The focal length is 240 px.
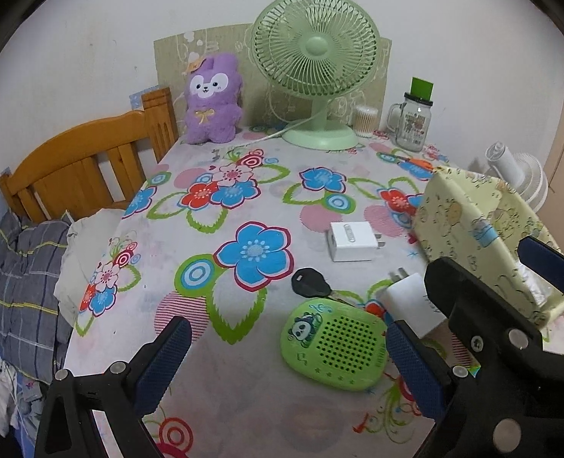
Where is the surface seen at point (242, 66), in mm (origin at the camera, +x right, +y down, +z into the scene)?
(-97, -395, 462)

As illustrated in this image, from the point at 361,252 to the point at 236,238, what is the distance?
0.456 feet

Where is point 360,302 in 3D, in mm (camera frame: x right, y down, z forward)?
(73, 68, 203)

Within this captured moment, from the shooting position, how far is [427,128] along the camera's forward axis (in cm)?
44.5

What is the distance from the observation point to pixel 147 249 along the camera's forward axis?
0.830 feet

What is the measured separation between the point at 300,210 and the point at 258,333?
0.558 ft

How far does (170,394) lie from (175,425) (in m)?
0.027

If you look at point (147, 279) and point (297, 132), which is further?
point (297, 132)

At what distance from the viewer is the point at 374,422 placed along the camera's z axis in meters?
0.121

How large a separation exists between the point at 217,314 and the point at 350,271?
13.8cm

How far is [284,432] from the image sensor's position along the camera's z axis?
12.0cm

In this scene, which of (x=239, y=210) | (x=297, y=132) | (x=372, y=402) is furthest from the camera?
(x=297, y=132)

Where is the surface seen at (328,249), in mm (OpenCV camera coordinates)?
(51, 22, 253)

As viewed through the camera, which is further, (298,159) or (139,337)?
(298,159)

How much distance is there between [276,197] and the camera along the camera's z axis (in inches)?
12.79

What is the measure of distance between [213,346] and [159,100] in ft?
1.814

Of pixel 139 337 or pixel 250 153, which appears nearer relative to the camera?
pixel 139 337

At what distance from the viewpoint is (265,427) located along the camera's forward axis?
123mm

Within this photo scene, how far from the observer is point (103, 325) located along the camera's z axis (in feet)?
0.572

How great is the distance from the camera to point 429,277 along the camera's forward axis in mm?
75

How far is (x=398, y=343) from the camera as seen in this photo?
8.6 cm

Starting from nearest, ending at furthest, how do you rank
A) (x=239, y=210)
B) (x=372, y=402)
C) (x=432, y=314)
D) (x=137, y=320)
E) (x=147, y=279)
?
(x=372, y=402) < (x=432, y=314) < (x=137, y=320) < (x=147, y=279) < (x=239, y=210)

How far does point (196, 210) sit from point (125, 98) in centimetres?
47.7
